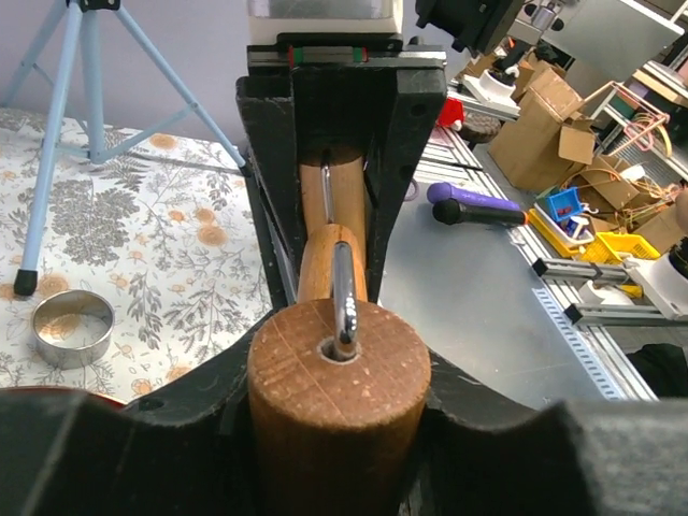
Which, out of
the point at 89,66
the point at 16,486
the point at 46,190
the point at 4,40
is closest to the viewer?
the point at 16,486

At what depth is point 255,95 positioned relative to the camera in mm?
171

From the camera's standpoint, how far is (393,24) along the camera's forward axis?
17.4 cm

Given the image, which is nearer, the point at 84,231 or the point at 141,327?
the point at 141,327

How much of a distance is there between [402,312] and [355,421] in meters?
0.60

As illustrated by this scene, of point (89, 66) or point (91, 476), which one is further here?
point (89, 66)

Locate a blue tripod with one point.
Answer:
[85,118]

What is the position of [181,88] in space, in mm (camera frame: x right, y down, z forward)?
(-215, -222, 605)

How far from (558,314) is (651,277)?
9.97 inches

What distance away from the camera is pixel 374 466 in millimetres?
76

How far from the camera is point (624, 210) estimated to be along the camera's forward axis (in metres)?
2.81

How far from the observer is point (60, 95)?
46.7cm

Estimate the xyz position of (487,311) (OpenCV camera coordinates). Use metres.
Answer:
(0.229, 0.086, 0.741)

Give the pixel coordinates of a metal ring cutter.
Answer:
(73,327)

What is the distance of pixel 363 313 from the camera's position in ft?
0.31

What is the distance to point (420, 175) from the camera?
3.201 feet

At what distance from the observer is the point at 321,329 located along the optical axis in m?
0.09

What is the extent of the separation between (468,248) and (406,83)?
2.312 feet
